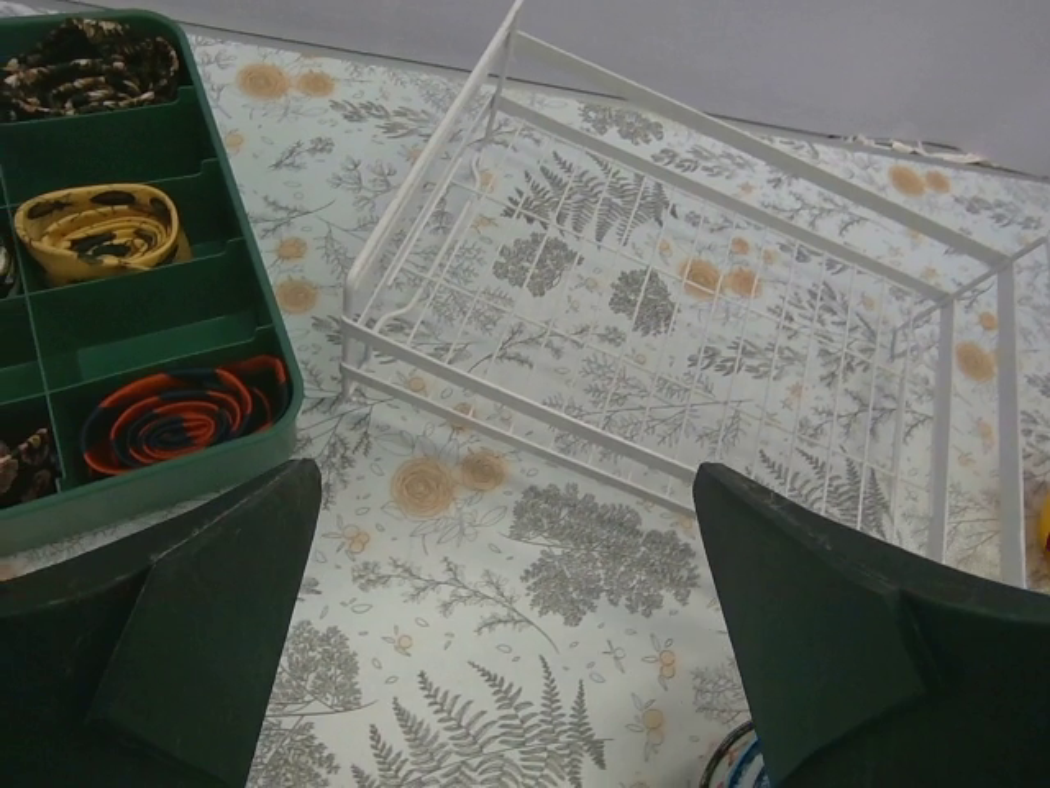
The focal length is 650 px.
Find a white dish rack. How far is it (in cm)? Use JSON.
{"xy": [617, 319], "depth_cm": 49.5}
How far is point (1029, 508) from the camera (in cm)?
51.1
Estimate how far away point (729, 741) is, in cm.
33.0
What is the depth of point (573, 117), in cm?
57.2
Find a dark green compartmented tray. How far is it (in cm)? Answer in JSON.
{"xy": [74, 340], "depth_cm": 37.8}
